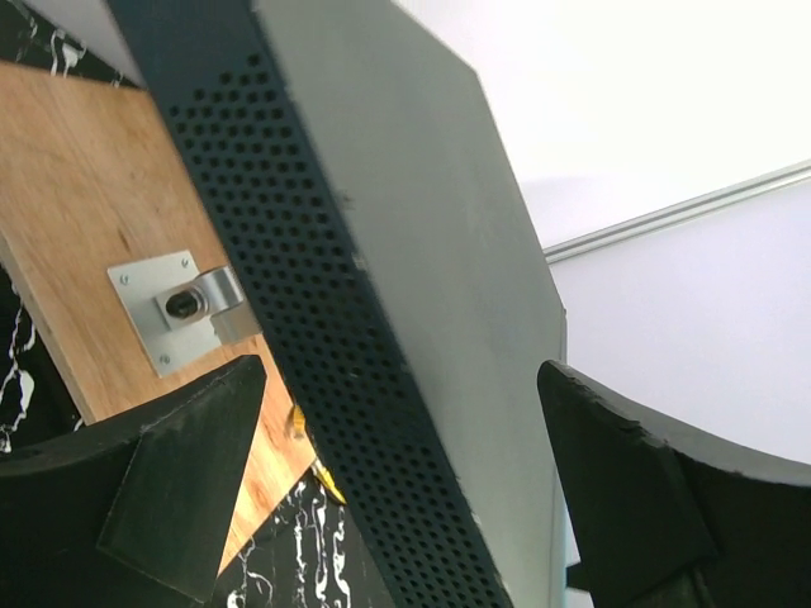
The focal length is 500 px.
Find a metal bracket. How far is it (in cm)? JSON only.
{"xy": [186, 313], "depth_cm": 41.4}
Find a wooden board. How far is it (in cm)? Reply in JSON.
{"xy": [96, 193], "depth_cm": 41.6}
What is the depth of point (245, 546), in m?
0.462
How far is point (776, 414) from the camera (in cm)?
88.7
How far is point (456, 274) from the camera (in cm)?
21.7
